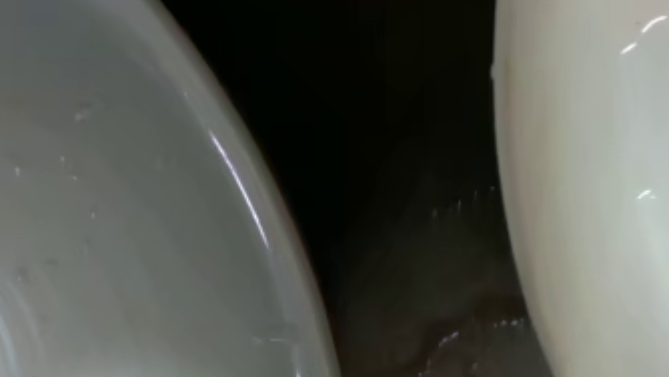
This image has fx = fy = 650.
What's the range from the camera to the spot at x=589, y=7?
7.9 centimeters.
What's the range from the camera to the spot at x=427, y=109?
9.3 centimeters.
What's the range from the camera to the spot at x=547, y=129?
8.7 centimeters.
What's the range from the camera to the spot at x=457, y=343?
10.5 centimeters.
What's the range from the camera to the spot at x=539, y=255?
9.4 centimeters.
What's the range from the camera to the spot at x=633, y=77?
8.1 centimeters.
